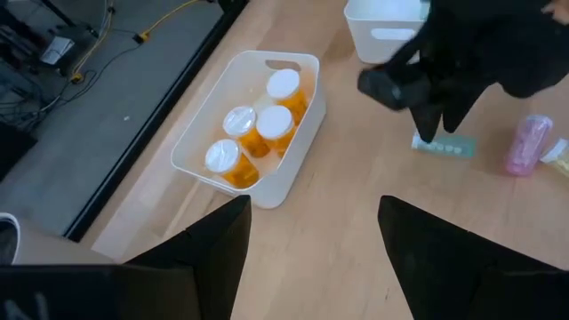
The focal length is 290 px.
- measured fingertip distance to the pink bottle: 0.314m
